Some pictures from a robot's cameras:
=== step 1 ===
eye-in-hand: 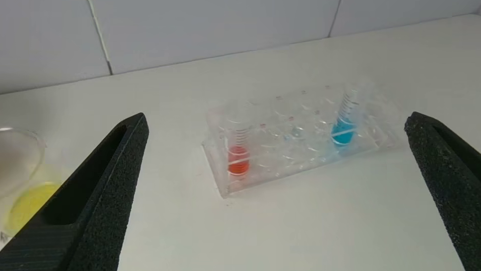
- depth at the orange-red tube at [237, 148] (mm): 363
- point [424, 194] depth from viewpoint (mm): 431
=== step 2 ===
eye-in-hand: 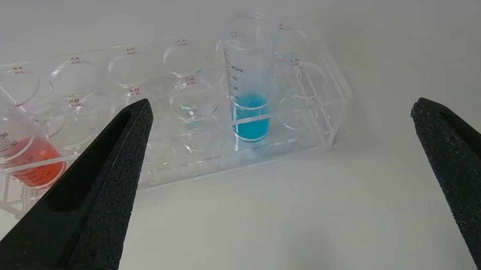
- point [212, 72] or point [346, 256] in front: point [346, 256]
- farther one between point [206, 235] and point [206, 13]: point [206, 13]
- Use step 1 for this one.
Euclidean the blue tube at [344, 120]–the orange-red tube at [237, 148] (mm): 139
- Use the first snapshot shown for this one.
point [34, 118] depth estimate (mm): 467
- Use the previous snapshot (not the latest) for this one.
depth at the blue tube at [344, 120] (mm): 399
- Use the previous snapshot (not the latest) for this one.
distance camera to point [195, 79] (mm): 534
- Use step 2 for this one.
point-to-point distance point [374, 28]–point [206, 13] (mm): 184
